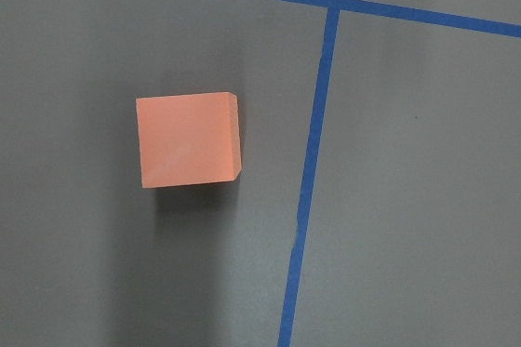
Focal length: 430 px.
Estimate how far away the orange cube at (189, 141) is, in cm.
29.0
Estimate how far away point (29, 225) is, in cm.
34.7
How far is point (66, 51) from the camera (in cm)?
34.6
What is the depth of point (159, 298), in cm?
35.4
